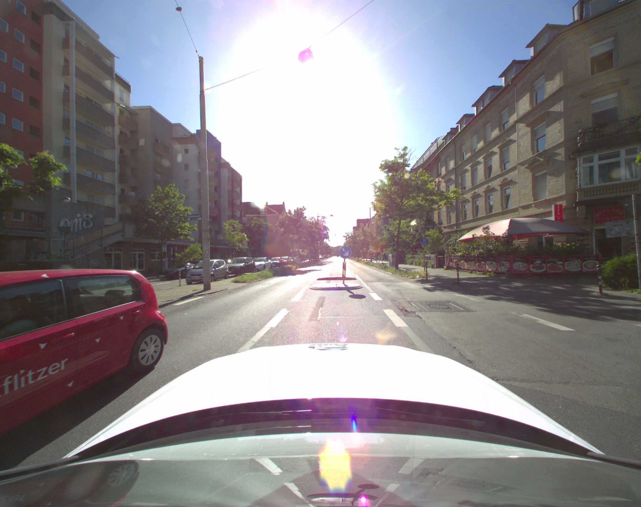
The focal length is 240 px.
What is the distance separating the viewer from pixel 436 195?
1778cm

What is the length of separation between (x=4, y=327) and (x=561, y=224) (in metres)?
22.0

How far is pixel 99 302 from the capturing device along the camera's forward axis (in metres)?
3.04

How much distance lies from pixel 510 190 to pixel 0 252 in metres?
38.0

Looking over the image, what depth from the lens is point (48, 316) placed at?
2.43m

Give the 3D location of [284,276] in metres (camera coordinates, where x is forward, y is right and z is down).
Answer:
(20.04, -3.41, 2.01)

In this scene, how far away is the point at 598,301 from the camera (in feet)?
23.4

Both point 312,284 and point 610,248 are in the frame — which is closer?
point 312,284

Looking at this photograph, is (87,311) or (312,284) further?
(312,284)

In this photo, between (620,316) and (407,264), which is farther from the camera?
(407,264)

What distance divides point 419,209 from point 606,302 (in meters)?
14.4

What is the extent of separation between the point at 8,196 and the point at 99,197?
16.5 m

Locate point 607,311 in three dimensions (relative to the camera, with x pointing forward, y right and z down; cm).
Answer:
(601, 709, 146)

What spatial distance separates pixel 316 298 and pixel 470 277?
11054mm

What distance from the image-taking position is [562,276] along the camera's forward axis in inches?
524

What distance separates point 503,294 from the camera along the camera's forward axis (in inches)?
343

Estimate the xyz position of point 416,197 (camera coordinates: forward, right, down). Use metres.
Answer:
(19.70, 7.50, -4.44)

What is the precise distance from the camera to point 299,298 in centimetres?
863

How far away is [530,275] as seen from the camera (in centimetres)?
1333

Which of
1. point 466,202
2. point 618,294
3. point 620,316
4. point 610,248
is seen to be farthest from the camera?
point 466,202

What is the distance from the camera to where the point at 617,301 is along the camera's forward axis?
7.24 m

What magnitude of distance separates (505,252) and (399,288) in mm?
7556

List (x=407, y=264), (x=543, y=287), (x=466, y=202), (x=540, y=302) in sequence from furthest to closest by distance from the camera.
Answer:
(x=407, y=264) → (x=466, y=202) → (x=543, y=287) → (x=540, y=302)
